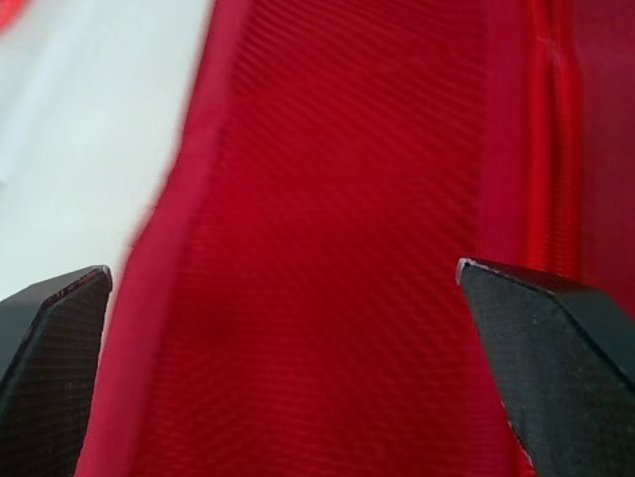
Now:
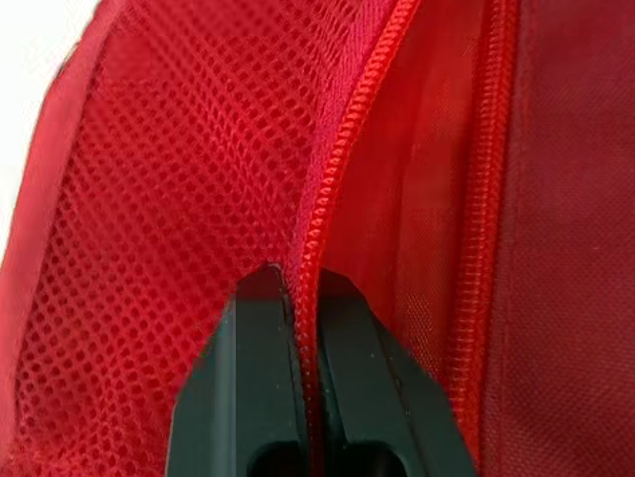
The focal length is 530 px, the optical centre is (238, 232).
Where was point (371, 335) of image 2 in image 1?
on the gripper
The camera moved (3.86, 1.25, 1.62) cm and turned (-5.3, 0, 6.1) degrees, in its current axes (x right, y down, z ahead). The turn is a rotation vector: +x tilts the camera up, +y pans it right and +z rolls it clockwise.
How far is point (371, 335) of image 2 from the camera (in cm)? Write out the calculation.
In image 1: it moves with the camera, so can't triangulate
Depth ~ 6.9 cm
